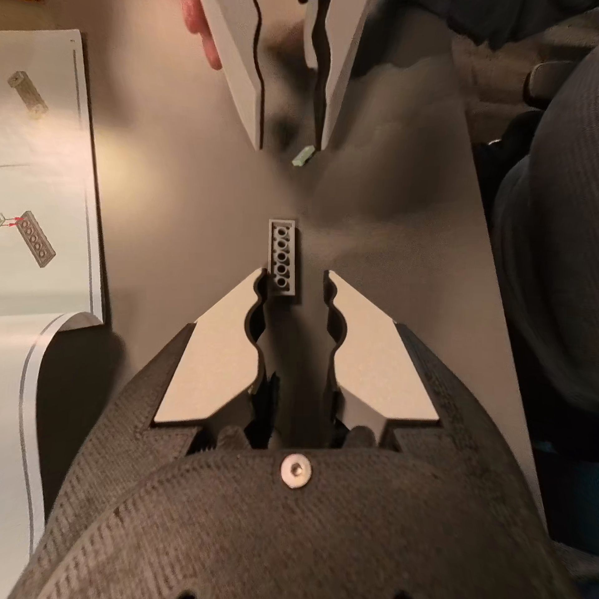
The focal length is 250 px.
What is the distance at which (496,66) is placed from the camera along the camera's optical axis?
4.068 ft

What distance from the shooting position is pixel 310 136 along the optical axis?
17.9 cm

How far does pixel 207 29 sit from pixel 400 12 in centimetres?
18.4

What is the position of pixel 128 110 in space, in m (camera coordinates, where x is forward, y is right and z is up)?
(0.163, -0.111, 0.123)

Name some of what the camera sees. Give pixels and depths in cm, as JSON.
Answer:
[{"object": "grey plate brick", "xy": [283, 257], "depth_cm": 15.6}, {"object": "open instruction booklet", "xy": [48, 162], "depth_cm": 14.8}, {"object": "small green brick", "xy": [304, 155], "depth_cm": 17.1}, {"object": "dark table", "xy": [168, 201], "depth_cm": 15.5}]

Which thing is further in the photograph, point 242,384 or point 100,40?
point 100,40

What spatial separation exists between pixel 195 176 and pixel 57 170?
77 millimetres

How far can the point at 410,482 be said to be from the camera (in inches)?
1.91

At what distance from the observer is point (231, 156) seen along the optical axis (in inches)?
6.59

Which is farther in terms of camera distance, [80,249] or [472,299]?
[472,299]

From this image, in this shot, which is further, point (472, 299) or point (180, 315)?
point (472, 299)

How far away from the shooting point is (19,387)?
0.098m

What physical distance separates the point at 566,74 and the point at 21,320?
61.2 centimetres

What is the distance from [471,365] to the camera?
0.532ft

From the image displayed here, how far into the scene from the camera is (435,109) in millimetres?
201

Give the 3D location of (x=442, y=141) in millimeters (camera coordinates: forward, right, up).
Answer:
(196, 111, 123)

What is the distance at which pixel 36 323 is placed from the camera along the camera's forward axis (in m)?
0.109

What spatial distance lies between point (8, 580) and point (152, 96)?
0.870ft
